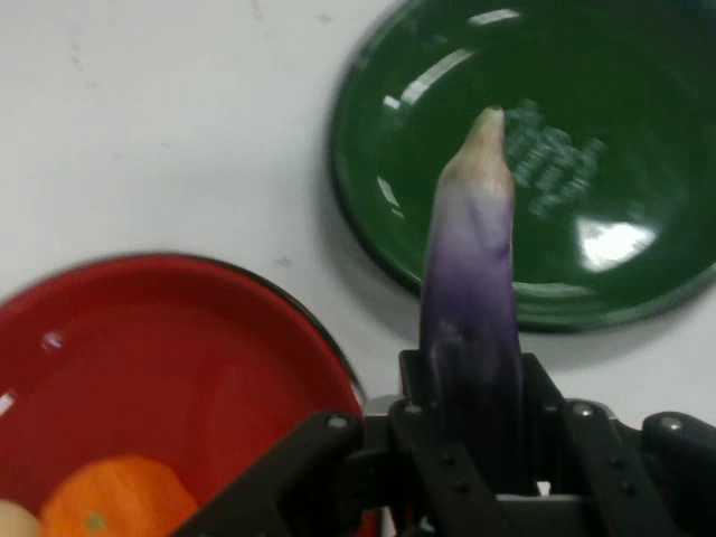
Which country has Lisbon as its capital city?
Portugal
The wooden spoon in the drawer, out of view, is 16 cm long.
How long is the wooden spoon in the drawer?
16 cm
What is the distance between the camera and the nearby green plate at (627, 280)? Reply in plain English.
Somewhere near 32.7 cm.
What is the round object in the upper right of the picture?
A green plate
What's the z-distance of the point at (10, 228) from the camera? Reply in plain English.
Maybe 40.0 cm.
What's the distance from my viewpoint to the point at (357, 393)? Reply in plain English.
Its depth is about 30.1 cm.
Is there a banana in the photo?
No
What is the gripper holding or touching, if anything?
The gripper is holding a purple eggplant with a pale tip.
